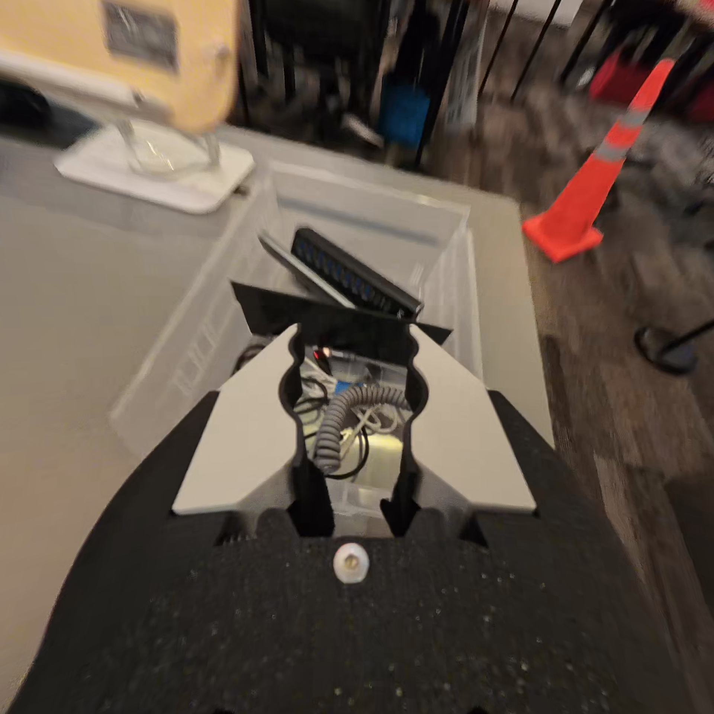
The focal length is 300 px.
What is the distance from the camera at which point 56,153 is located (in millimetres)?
427

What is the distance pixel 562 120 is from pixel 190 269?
3583 mm

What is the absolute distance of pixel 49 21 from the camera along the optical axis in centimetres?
27.6

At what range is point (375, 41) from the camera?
132.0 centimetres

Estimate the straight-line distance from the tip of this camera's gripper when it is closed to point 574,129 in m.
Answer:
3.57

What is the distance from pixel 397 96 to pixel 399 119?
0.362 feet

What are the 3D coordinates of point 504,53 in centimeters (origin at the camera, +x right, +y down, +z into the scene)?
(166.9, -343.2, 339.0)

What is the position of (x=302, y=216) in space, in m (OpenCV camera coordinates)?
(-0.063, -0.162, 0.345)

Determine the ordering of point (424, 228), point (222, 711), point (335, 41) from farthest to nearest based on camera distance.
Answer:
1. point (335, 41)
2. point (424, 228)
3. point (222, 711)

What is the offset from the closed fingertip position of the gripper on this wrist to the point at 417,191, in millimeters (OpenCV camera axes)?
(102, -264, 353)

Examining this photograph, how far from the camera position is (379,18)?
1284 millimetres

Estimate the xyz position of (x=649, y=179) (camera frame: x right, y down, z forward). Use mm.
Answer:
(2181, -1326, 2237)

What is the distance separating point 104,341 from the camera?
11.54 inches

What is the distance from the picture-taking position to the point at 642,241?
5.836 ft

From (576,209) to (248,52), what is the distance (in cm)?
258.1

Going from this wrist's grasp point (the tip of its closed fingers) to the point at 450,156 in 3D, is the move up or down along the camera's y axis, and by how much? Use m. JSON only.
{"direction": "up", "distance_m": 1.325}

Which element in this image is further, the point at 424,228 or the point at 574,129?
the point at 574,129

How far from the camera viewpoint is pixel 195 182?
43.2 centimetres

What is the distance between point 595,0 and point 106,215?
751.1 cm

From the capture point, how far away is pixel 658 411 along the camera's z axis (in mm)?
1164

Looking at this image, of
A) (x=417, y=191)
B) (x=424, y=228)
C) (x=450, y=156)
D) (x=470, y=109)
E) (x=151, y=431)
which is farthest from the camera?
(x=450, y=156)

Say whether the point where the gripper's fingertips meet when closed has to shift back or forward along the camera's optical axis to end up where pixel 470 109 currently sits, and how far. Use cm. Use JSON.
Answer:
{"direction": "forward", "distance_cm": 155.3}

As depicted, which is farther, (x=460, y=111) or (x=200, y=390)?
(x=460, y=111)

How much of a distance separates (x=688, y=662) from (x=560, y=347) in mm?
964

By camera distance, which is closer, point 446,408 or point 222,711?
point 222,711

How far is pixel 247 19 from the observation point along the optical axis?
2.42 metres

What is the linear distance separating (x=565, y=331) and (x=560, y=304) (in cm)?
16.7
